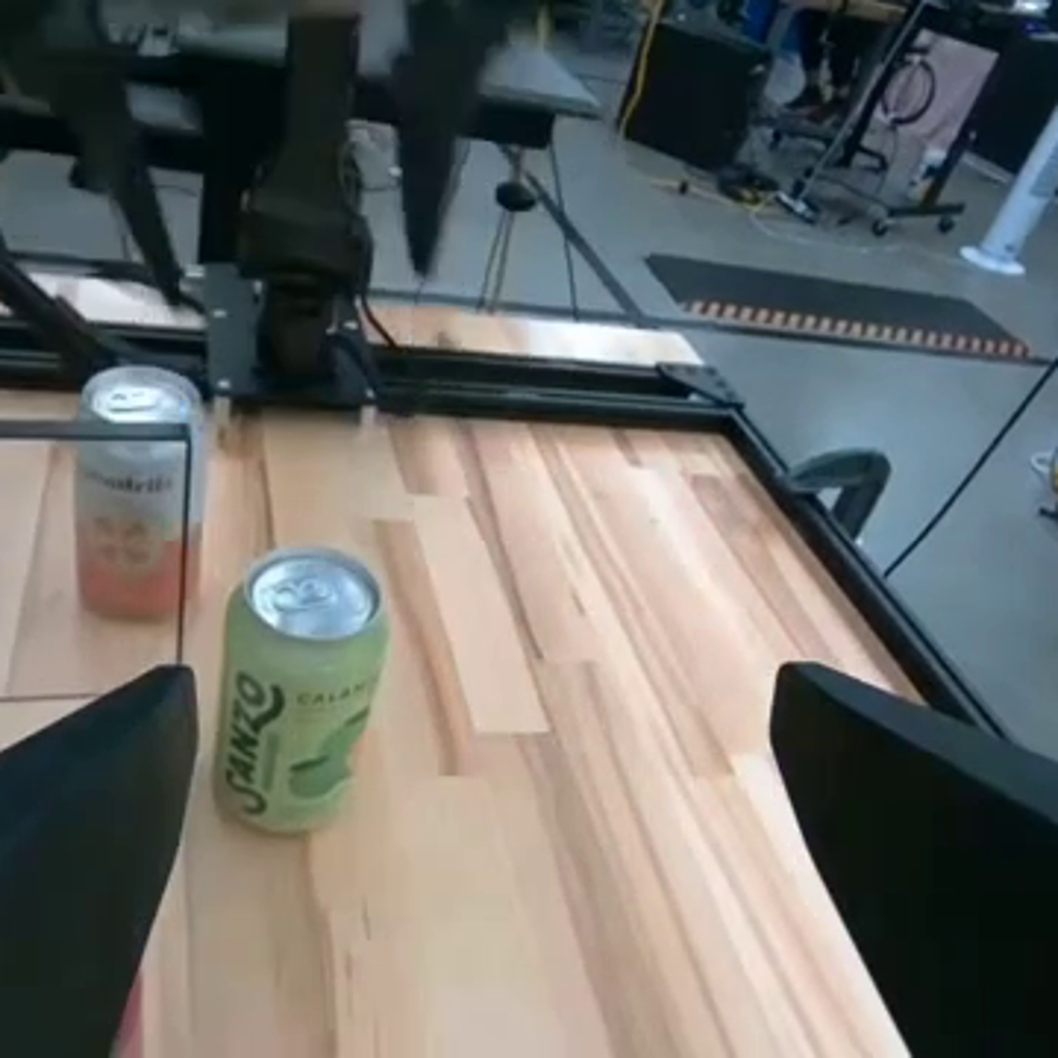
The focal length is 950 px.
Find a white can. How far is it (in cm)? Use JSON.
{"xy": [136, 518], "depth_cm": 45.8}
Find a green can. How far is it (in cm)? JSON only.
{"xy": [307, 618], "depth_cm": 36.1}
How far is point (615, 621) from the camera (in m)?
0.58
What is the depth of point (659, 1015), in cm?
39.2
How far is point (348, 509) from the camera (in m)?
0.62
